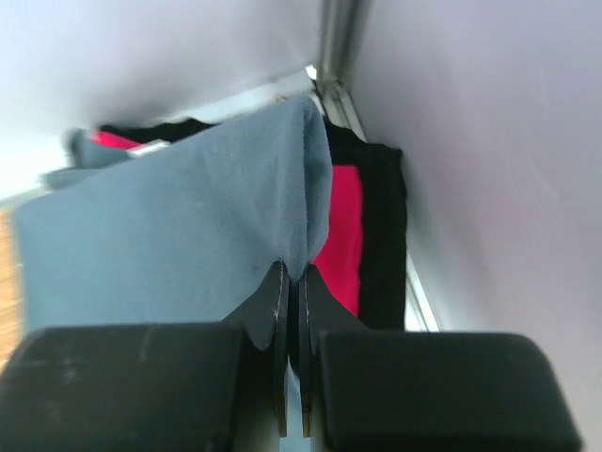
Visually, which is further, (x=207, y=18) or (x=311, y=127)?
(x=207, y=18)

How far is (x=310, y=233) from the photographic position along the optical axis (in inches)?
5.66

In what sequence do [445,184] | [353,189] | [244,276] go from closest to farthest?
[244,276] → [445,184] → [353,189]

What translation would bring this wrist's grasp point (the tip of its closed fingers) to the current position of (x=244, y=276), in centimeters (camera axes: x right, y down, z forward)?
(-2.4, 0.5, 1.9)

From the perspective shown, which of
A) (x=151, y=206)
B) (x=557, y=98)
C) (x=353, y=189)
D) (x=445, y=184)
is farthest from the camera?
(x=353, y=189)

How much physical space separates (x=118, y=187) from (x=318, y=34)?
215 millimetres

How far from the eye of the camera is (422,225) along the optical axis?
0.988 ft

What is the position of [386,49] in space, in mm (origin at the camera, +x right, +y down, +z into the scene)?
(58, -121, 253)

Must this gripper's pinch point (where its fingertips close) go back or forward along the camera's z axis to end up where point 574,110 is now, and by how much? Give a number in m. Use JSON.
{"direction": "back", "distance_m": 0.028}

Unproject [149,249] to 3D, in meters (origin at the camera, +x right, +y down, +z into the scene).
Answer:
(-0.084, 0.013, 0.200)

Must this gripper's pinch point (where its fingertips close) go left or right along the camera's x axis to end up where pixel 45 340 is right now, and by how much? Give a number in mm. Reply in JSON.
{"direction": "left", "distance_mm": 21}

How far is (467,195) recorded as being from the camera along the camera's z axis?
0.213 meters

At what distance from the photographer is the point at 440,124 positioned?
216 millimetres

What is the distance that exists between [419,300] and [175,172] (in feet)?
0.859

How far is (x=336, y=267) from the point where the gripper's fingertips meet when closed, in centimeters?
14.5

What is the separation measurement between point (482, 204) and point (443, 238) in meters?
0.073

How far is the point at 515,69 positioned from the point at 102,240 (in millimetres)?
225

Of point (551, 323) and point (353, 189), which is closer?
point (551, 323)

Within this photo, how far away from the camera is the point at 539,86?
0.132 m

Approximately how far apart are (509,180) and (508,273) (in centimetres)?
5.7

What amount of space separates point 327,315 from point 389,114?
23.5 centimetres

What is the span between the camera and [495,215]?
0.628 feet

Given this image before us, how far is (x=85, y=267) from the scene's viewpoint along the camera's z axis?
22.1 centimetres

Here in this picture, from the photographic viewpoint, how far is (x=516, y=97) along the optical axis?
145 mm

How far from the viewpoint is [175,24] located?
0.242 metres

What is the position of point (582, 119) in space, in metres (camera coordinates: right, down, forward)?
(0.092, -0.035, 0.120)
